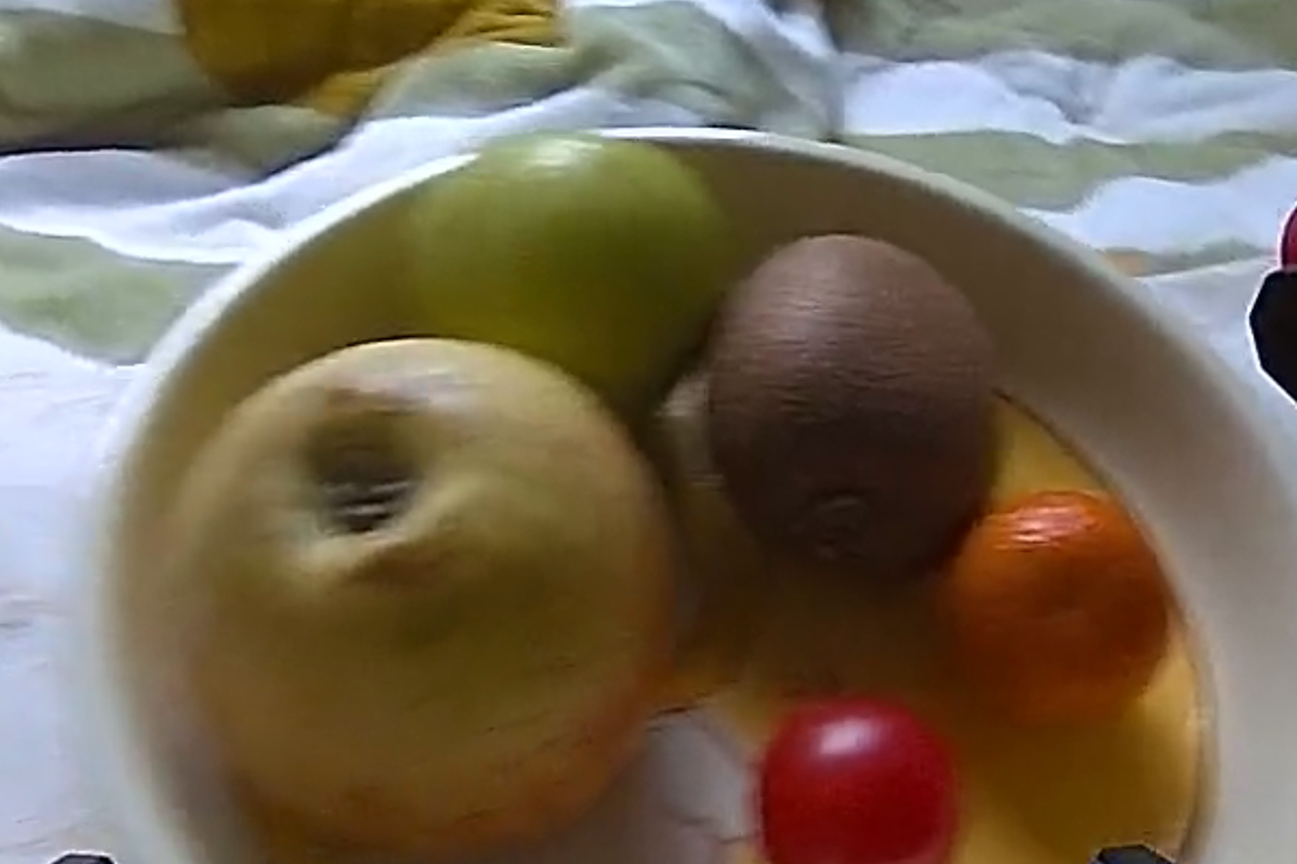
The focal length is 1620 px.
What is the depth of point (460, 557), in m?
0.196
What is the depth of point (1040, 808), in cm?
24.3
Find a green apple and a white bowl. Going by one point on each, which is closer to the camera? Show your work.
Green apple: at (572, 252), depth ≈ 25.2 cm
White bowl: at (1101, 369), depth ≈ 28.2 cm
Depths: 25.2 < 28.2
Closer to the camera: green apple
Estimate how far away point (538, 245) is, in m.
0.252
